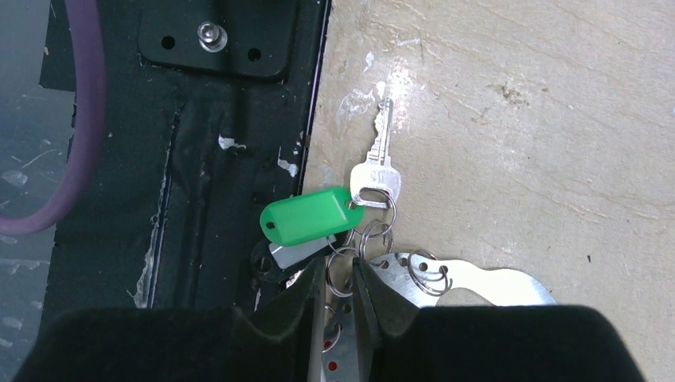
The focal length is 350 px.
From the camera's point of view, which is nearer: the spot at (224, 337) or the spot at (473, 270)?
Answer:
spot at (224, 337)
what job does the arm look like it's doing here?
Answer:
picking up or placing a bunch of keys
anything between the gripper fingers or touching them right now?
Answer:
looks like part of a keyring bunch, at the fingertips
distance camera the spot at (587, 45)
Measure in cm.
Answer:
16.5
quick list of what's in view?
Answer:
silver key, green tag, metal rings, flat metal pieces with holes, black panel with a bolt, purple tube, pale wood-look surface, black gripper fingers
